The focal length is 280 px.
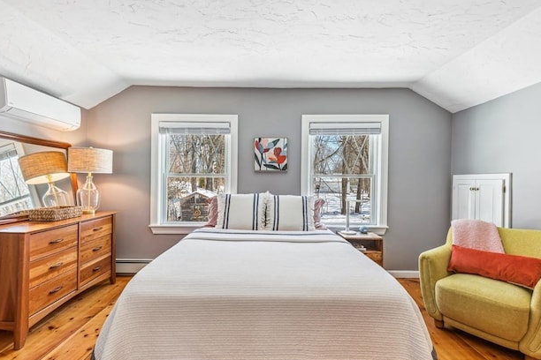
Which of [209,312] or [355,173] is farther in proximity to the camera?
[355,173]

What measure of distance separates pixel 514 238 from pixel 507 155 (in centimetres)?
84

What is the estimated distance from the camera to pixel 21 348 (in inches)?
75.9

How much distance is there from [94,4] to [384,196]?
3.26 metres

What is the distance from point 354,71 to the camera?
2928 millimetres

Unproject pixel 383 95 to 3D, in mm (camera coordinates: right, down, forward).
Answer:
(1369, -1024, 3368)

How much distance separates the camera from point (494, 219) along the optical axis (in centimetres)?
277

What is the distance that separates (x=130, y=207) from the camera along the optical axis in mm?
3376

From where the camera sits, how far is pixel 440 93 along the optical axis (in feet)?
10.2

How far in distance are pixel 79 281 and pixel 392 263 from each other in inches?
132

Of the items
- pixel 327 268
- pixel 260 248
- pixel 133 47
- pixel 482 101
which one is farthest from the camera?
pixel 482 101

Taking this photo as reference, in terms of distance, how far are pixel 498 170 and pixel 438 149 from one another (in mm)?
711

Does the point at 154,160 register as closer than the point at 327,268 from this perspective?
No

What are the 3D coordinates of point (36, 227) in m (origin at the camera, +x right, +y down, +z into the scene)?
(-1.81, 0.37, 2.17)

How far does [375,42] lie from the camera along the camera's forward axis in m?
2.33

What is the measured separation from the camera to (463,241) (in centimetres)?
242

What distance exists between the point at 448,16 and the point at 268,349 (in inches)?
94.7

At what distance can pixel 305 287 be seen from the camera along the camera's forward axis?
4.62 ft

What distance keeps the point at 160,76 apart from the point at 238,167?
1.32 m

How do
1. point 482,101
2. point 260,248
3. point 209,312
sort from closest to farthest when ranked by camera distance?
point 209,312, point 260,248, point 482,101

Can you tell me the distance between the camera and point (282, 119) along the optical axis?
3.36 meters

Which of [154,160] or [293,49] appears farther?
[154,160]

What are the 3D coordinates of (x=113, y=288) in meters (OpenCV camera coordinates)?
(-1.69, 1.17, 2.99)
